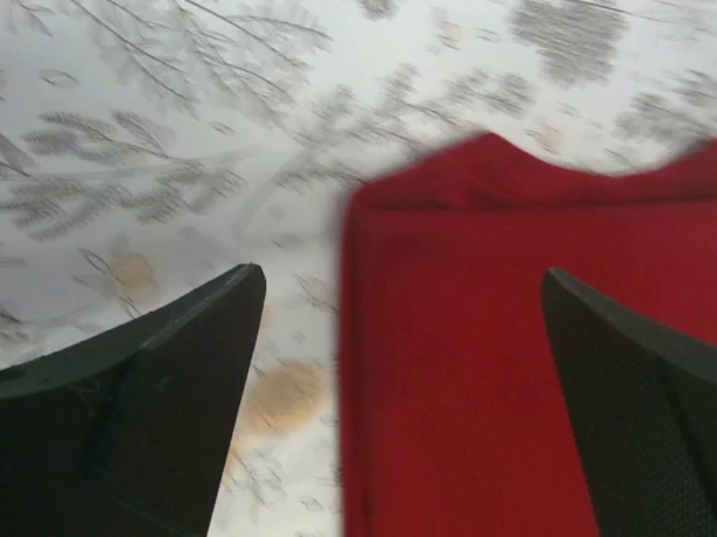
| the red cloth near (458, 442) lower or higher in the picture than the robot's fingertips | Lower. |
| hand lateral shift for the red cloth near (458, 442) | Right 2.6 cm. |
